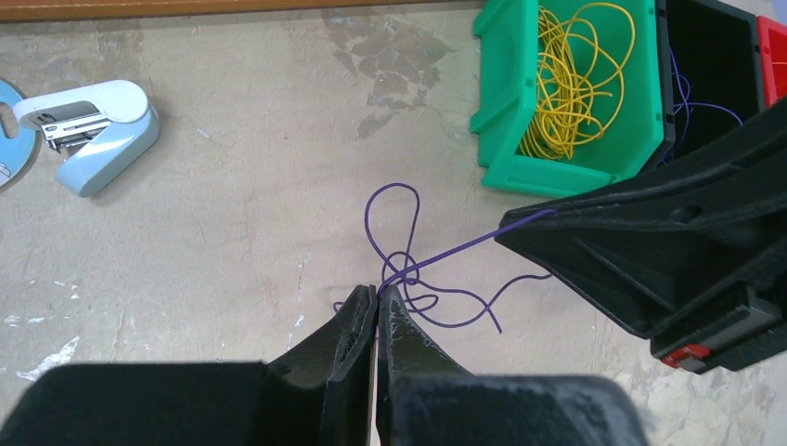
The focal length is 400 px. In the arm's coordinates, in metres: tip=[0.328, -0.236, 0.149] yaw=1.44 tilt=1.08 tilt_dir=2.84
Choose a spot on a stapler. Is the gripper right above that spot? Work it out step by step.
Stapler: pixel (96, 120)
Spot straight below the gripper: (327, 304)
Offset right in the image: about -0.140 m
Offset up in the image: about 0.100 m
Image right, in the arm's axes = (cos(yaw), sin(yaw)) = (cos(1.44), sin(1.44)) = (0.130, 0.991)
Image up, in the arm's axes = (-sin(yaw), cos(yaw)) = (-0.991, 0.130)
Move = offset right * image right + offset up * image up = -0.140 * (0.130, 0.991) + 0.100 * (-0.991, 0.130) = (-0.117, -0.126) m
New position = tip + move = (0.328, -0.236) + (-0.117, -0.126) = (0.211, -0.362) m
Length of the move = sqrt((-0.117)^2 + (-0.126)^2) = 0.172 m
Lined up (within 0.02 m)? 0.172 >= 0.02, so no
